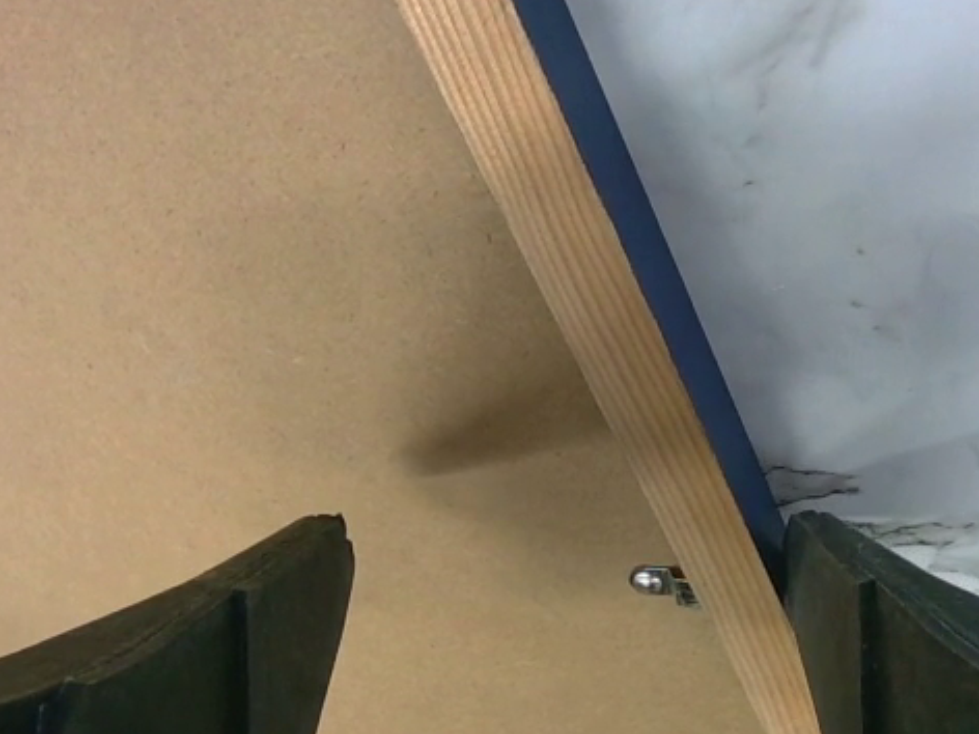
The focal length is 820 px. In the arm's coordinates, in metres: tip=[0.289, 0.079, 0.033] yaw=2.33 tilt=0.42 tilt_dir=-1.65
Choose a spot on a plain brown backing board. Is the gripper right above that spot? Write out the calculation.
Plain brown backing board: at (235, 297)
Going straight down, the gripper lands at: (587, 489)
Gap right in the picture ≈ -0.070 m
Gap up in the picture ≈ 0.034 m
Picture right, in the arm's axes = (cos(yaw), sin(yaw)) = (cos(2.33), sin(2.33)) = (-0.688, 0.725)
Picture up, in the arm's axes = (-sin(yaw), cos(yaw)) = (-0.725, -0.688)
Move = gap right · picture right + gap up · picture up = -0.070 · (-0.688, 0.725) + 0.034 · (-0.725, -0.688) = (0.024, -0.074) m
New position = tip + move = (0.289, 0.079) + (0.024, -0.074) = (0.313, 0.005) m
Length of the move = √(0.024² + (-0.074)²) = 0.078 m
Lined up (within 0.02 m)? 0.078 ≥ 0.02, so no
